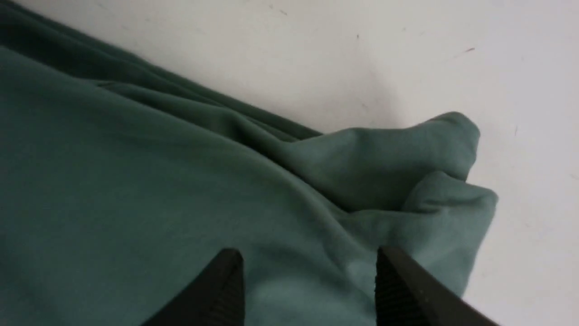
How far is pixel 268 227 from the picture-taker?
0.196 metres

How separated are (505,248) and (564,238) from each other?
0.034 m

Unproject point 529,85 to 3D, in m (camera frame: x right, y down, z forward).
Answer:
(0.139, -0.051, 0.248)

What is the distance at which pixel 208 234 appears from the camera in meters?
0.194

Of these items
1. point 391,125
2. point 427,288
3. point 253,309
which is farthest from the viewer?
point 391,125

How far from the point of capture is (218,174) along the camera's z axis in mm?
201

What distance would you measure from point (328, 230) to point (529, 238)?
11.0 cm

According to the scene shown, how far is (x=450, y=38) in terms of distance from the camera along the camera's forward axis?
10.05 inches

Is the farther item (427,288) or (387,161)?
(387,161)

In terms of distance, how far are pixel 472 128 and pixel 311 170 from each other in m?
0.092

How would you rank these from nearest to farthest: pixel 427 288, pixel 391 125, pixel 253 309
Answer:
pixel 427 288 → pixel 253 309 → pixel 391 125

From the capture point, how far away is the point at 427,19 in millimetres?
259

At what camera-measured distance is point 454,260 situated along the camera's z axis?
0.202 meters

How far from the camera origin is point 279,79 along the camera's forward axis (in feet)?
0.781

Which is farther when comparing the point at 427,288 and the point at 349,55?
the point at 349,55

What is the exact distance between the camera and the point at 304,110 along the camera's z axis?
0.233 m

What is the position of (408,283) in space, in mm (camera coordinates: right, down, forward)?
(24, 25, 91)

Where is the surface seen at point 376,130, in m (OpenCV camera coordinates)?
(0.042, -0.022, 0.222)

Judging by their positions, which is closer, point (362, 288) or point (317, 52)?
point (362, 288)

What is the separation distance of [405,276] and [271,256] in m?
0.106

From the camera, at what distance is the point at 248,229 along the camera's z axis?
0.195 meters

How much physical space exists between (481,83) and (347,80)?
3.20 inches

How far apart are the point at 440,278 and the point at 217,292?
0.143 meters
